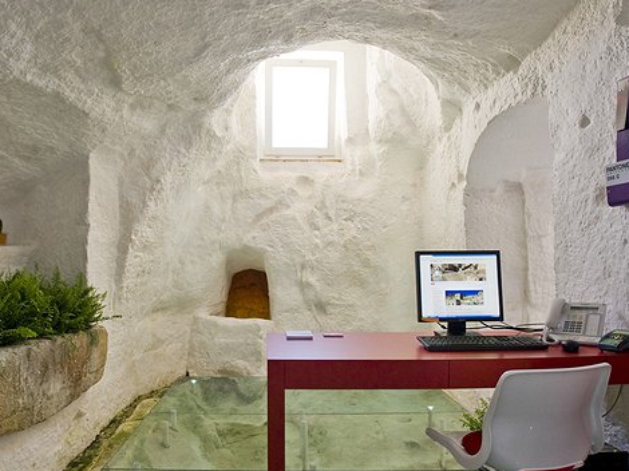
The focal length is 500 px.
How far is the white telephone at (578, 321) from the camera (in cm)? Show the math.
Edge pixels: (546, 321), (605, 320)
Physical size across the view ~ 29.8 cm
Size in pixels = sqrt((605 - 546)**2 + (321 - 320)**2) = 59 px
Distance = focal length * physical size / size in pixels = 500 * 29.8 / 59 = 252.5 cm
